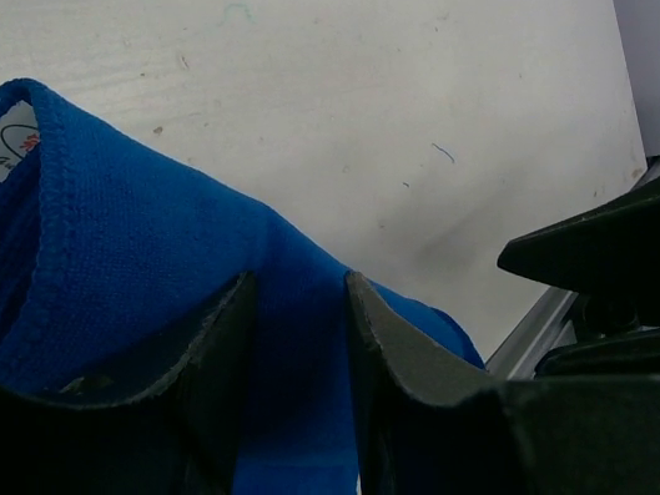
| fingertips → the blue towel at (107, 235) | 2.4 in |
